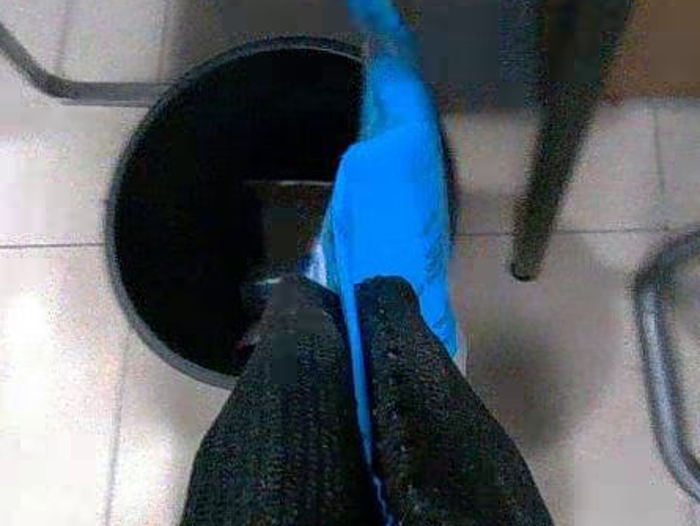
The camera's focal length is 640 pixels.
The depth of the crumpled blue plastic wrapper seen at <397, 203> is 5 inches.
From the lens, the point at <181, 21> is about 31 inches away.
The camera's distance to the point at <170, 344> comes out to 17 inches.
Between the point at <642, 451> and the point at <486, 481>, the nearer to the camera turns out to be the point at <486, 481>.
